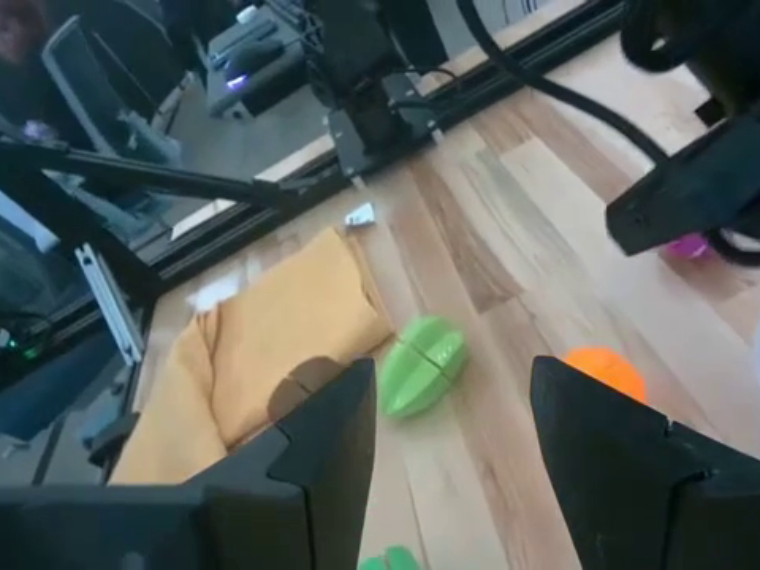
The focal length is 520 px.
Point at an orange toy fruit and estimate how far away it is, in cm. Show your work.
Pixel: (599, 358)
Endpoints: (573, 348), (644, 386)
Apparent span = sqrt((644 - 573)^2 + (386 - 348)^2) = 81 px
Real span ≈ 4.1 cm
Depth = focal length * real span / apparent span = 520 * 4.1 / 81 = 26.3 cm
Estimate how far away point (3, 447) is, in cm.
144.5
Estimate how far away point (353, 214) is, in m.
0.57
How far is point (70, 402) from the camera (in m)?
1.47
